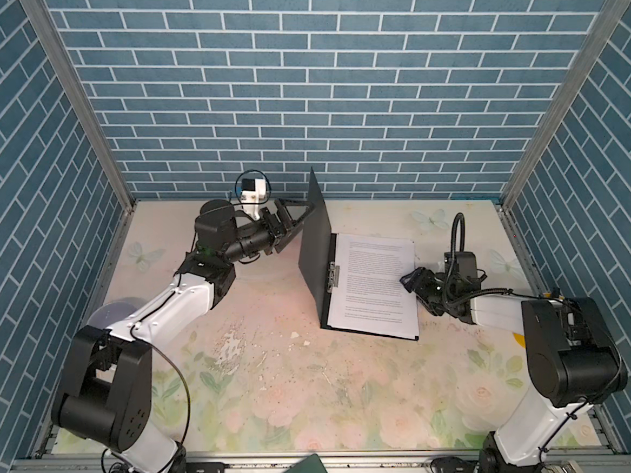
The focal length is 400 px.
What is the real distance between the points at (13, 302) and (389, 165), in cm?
96.6
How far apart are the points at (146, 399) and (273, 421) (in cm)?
41.3
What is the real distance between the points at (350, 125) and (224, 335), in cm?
63.1
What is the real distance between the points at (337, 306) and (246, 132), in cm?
52.4
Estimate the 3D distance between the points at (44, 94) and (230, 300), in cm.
64.6
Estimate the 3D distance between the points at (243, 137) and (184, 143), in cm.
16.8
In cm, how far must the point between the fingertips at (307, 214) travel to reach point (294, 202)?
7.1
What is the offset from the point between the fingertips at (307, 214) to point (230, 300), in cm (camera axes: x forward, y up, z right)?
-11.1, -15.4, -13.4
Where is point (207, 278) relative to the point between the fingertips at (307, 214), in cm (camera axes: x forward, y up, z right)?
-16.1, -11.1, -16.1
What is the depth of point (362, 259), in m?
1.098
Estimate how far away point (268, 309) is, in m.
1.006
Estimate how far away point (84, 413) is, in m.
0.454
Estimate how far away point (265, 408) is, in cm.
85.1
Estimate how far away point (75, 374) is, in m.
0.458
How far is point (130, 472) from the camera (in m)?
0.580
